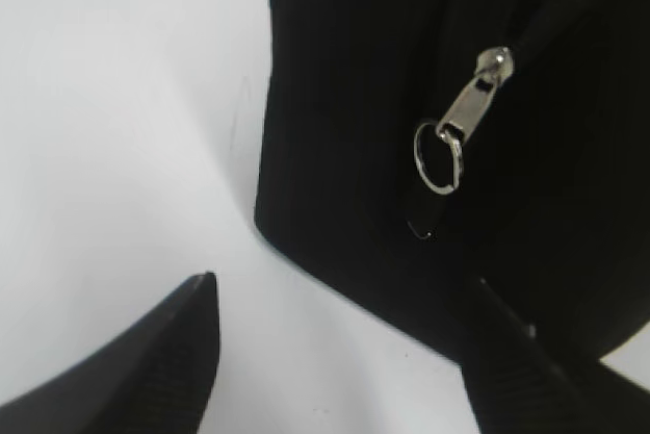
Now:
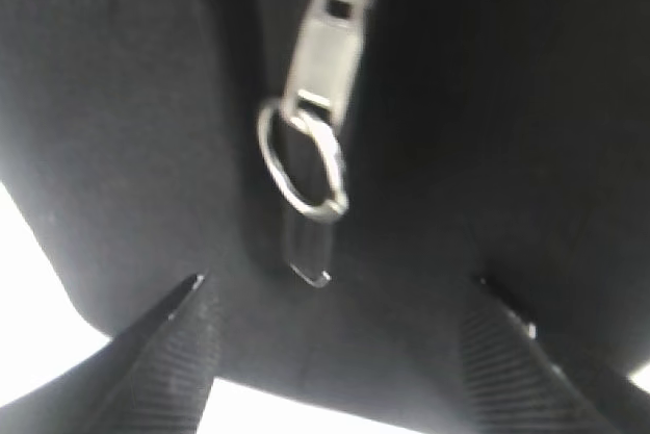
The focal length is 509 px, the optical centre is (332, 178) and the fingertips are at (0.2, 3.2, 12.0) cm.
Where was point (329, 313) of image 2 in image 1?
[416, 266]
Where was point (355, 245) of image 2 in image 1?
[445, 225]
